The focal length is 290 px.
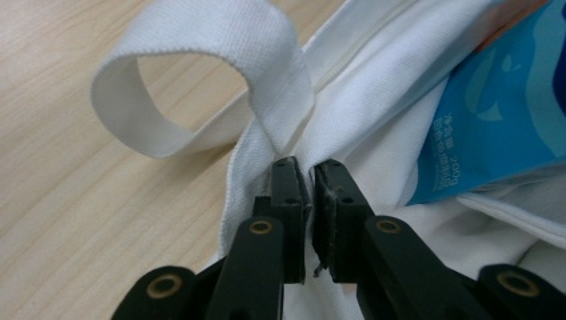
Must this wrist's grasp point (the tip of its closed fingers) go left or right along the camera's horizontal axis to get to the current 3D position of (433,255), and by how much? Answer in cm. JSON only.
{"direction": "right", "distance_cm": 2.2}

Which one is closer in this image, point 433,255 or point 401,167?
point 433,255

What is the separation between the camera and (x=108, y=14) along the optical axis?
7.21 inches

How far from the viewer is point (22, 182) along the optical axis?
150 millimetres

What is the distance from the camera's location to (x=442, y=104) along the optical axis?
0.156 m

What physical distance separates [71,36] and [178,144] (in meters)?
0.103

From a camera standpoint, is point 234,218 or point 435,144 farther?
point 435,144

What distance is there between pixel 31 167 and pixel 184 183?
0.080 meters

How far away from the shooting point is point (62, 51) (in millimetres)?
172

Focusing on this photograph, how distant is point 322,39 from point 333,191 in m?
0.075

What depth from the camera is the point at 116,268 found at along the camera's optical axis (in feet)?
0.473

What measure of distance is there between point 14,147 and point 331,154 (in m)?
0.168

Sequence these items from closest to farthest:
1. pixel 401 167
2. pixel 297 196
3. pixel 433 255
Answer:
pixel 433 255 → pixel 297 196 → pixel 401 167

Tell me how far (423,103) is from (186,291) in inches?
5.90

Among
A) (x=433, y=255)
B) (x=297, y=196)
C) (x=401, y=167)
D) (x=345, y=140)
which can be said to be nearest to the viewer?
(x=433, y=255)

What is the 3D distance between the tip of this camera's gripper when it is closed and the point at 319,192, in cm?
2.0

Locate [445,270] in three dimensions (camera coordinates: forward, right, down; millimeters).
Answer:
(55, 31, 21)

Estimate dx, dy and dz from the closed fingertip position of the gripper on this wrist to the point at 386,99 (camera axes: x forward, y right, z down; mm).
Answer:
(7, 33, -33)

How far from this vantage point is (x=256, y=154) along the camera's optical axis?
11.2cm

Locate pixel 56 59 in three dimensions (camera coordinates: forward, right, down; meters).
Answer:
(0.170, -0.134, -0.060)

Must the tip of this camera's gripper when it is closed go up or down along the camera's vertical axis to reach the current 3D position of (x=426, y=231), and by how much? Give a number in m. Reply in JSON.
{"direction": "down", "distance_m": 0.028}

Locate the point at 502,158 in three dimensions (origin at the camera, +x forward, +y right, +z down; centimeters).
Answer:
(11.6, 8.9, -0.1)

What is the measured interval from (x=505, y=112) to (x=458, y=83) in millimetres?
37

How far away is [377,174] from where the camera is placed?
5.90 inches

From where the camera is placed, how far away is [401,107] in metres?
0.141

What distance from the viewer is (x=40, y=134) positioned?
15.7cm
